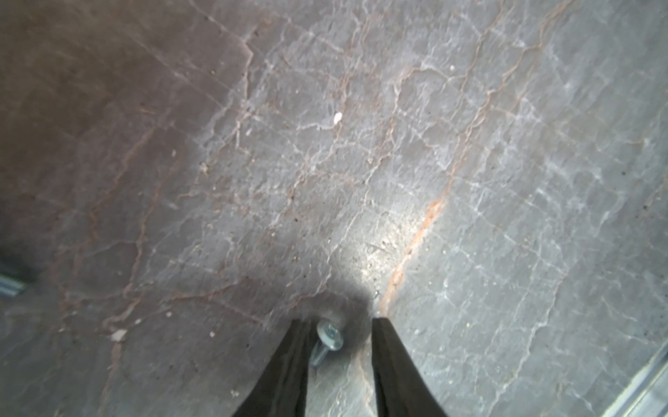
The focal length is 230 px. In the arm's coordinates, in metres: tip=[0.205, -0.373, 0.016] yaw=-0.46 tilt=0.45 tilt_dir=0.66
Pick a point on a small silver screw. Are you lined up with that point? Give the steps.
Small silver screw: pixel (327, 337)
Going straight down, the gripper lands at: (336, 334)
Offset right in the image ≈ -0.004 m
Offset up in the image ≈ 0.000 m
Image right, in the arm's axes = (cos(yaw), sin(yaw)) = (cos(-0.46), sin(-0.46)) = (0.896, -0.444)
Image up, in the arm's axes = (-sin(yaw), cos(yaw)) = (0.444, 0.896)
Move = offset right · image right + offset up · image up = -0.004 · (0.896, -0.444) + 0.000 · (0.444, 0.896) = (-0.004, 0.002) m
Goal = tip + move = (0.205, -0.373) + (-0.004, 0.002) = (0.201, -0.371) m
Distance to move = √((-0.004)² + 0.002²) = 0.004 m
Lined up (within 0.02 m)? 0.004 < 0.02, so yes
